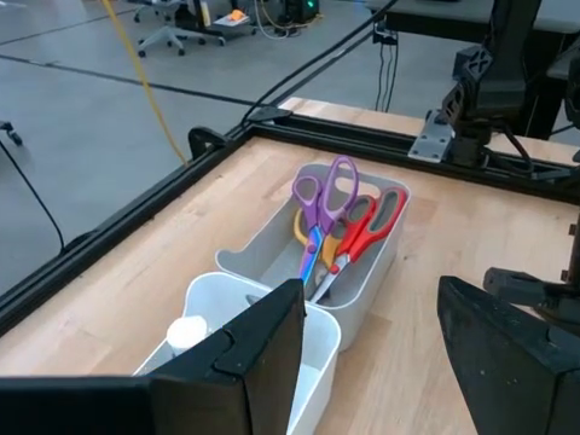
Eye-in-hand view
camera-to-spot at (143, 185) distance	220.0 cm
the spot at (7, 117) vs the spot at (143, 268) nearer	The spot at (143, 268)
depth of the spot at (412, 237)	47.2 cm
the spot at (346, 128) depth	66.8 cm
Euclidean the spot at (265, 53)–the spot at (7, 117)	214.6 cm
